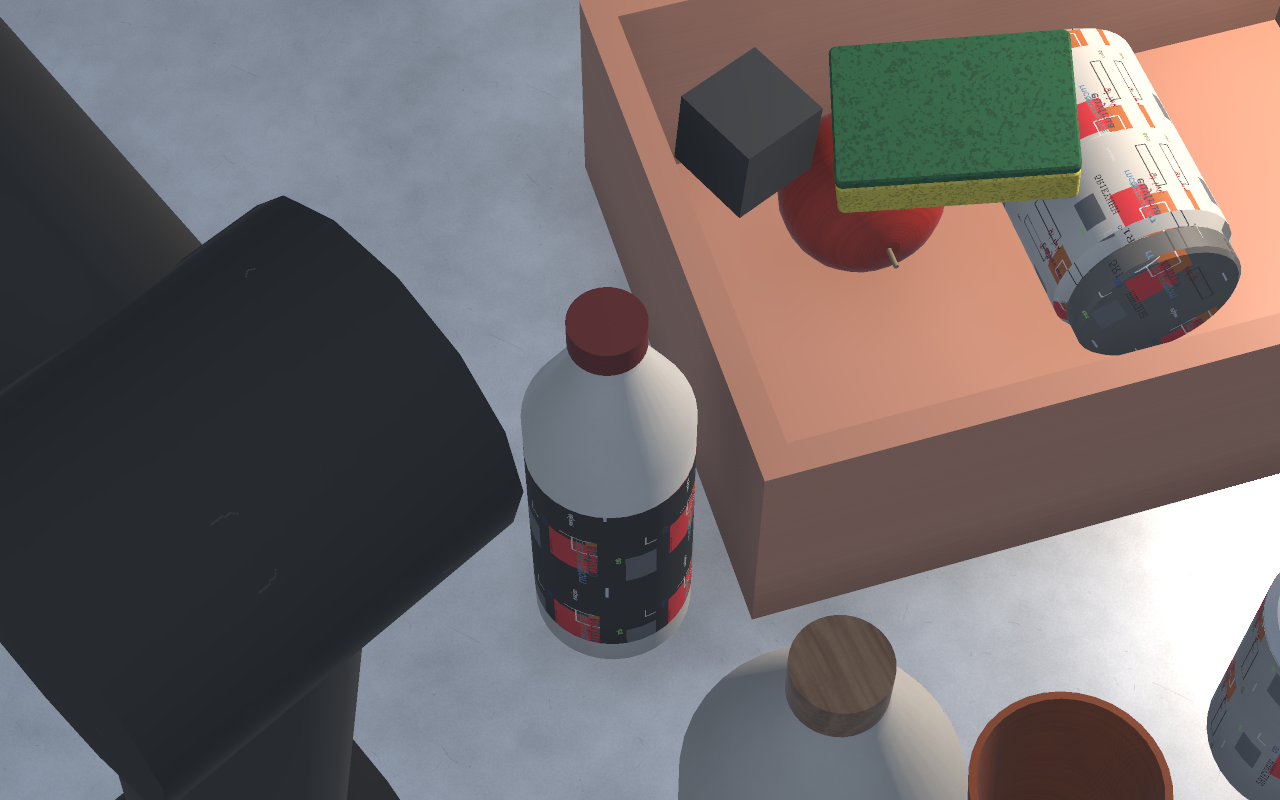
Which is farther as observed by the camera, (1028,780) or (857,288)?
(857,288)

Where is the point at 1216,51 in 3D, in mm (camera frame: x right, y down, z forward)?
(294, -178, 1132)

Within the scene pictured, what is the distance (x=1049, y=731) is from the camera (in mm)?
853

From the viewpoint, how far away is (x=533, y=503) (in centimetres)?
87.7

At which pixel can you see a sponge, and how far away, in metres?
[954, 121], 0.964 metres

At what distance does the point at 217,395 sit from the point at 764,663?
1.040 ft

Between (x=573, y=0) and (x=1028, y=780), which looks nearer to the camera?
(x=1028, y=780)

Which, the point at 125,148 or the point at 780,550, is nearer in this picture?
the point at 780,550

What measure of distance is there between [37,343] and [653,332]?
2.042 ft

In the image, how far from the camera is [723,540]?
98.3cm

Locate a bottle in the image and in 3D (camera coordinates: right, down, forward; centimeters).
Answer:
[610,482], at (-1.1, 3.1, 82.9)

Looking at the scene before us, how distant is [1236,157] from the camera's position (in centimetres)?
109.6

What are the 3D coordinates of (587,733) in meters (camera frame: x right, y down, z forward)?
(-0.022, 0.141, 0.936)

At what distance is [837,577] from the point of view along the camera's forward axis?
955mm

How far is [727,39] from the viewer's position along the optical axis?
1026 mm

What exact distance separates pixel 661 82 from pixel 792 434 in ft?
0.580

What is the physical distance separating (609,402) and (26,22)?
49.5 cm

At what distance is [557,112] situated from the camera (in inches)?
43.90

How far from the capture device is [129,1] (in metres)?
1.155
